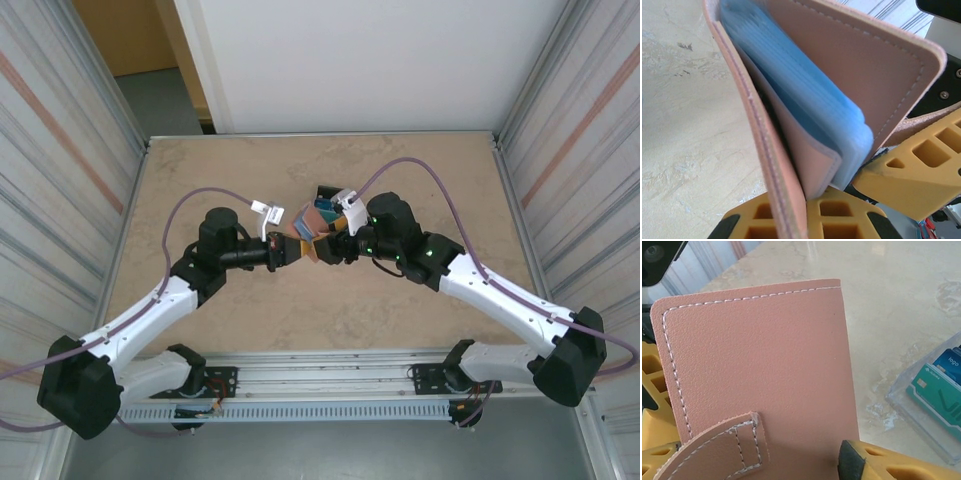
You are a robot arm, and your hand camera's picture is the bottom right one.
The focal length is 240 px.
(1) In order to align with the teal card located at (933, 399), should the arm translate left or right?
Solution: Right.
(2) Looking down the gripper's axis, how far ahead of the tips is the teal card located at (933, 399) (cm)?
Solution: ~17.5 cm.
(3) Horizontal alignment with the blue card located at (953, 367) requires moving which way, left or right?
Solution: Right.
